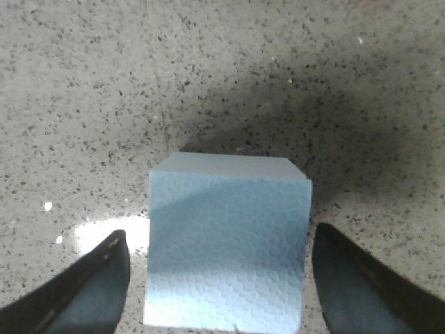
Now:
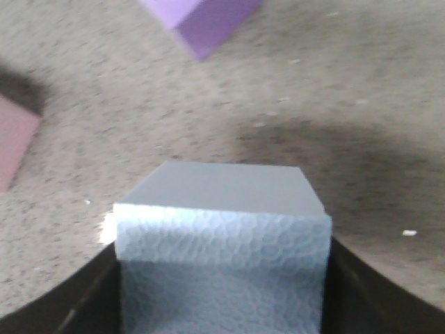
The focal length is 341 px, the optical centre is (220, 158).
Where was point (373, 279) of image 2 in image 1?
on the gripper
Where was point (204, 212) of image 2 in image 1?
moved
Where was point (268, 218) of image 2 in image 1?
moved
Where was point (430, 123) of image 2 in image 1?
[26, 88]
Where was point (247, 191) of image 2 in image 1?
moved
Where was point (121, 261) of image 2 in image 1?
on the gripper
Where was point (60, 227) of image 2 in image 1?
out of view
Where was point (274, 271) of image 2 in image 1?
moved
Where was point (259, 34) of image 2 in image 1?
out of view
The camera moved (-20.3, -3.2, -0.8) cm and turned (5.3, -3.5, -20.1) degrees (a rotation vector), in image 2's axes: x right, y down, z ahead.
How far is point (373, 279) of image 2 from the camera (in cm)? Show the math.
Match in image 1: it moves with the camera, so can't triangulate
Estimated depth ≈ 8.0 cm
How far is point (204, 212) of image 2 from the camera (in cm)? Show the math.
Match in image 1: it moved, so can't triangulate
Estimated depth ≈ 9.7 cm
